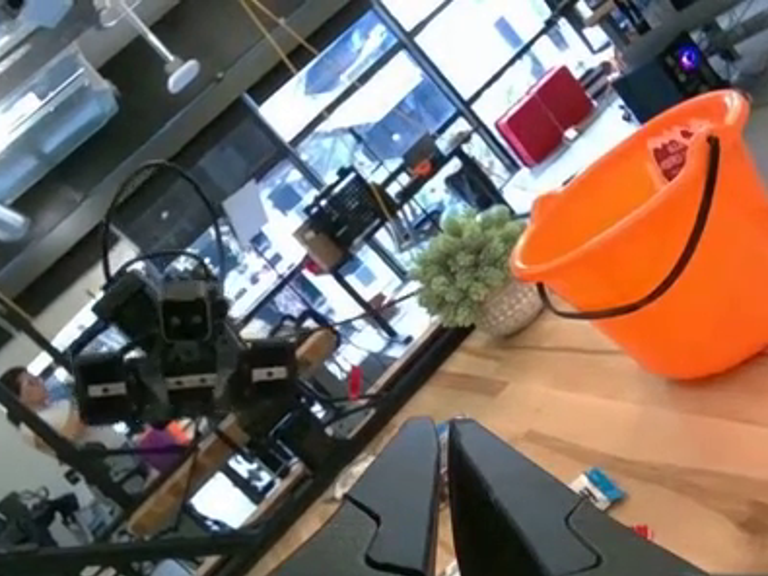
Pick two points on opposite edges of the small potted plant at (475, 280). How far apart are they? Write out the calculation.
Real span ≈ 13.2 cm
Opposite edges: (461, 213), (486, 331)
Span in pixels = sqrt((486 - 461)^2 + (331 - 213)^2) = 121 px
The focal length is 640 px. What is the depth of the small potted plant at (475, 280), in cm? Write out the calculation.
Distance from the camera = focal length * real span / span in pixels = 640 * 13.2 / 121 = 69.8 cm
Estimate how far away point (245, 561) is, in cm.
77.2
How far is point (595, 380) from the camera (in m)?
0.515
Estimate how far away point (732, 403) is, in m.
0.376
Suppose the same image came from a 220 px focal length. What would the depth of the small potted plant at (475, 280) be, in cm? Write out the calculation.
Distance from the camera = focal length * real span / span in pixels = 220 * 13.2 / 121 = 24.0 cm
